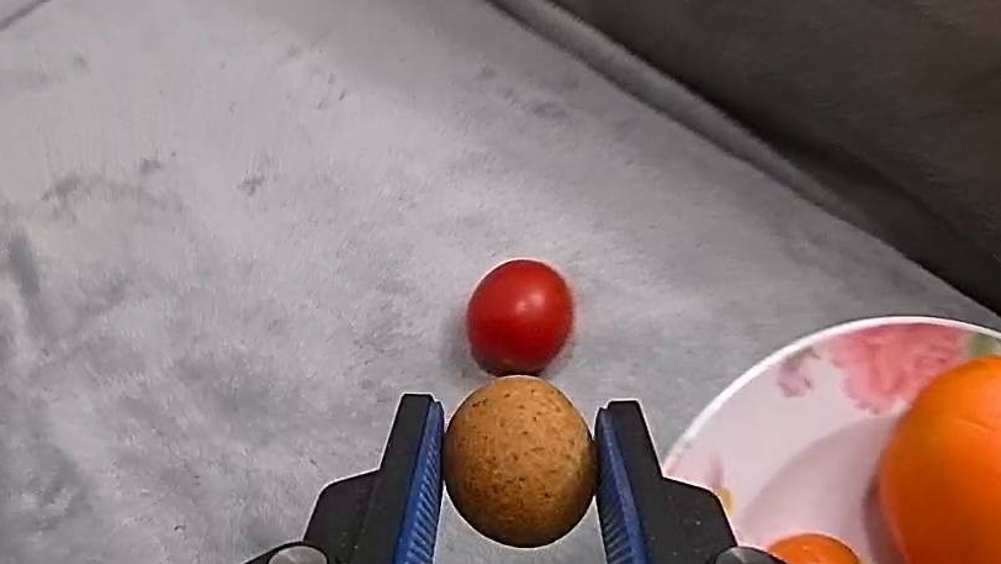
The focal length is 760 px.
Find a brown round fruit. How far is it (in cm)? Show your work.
Location: (515, 443)
Edges: (519, 377), (519, 546)
Span in the image = 546 - 377 = 169 px
Physical span: about 2.7 cm
Distance = focal length * physical span / span in the image = 760 * 2.7 / 169 = 12.1 cm
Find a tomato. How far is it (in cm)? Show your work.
Location: (515, 321)
Edges: (466, 316), (572, 316)
Span in the image = 572 - 466 = 106 px
Physical span: about 3.1 cm
Distance = focal length * physical span / span in the image = 760 * 3.1 / 106 = 22.2 cm
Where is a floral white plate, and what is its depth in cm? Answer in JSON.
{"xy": [789, 449], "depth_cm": 19.0}
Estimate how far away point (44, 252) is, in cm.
25.1
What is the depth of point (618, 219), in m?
0.265
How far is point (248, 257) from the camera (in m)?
0.255
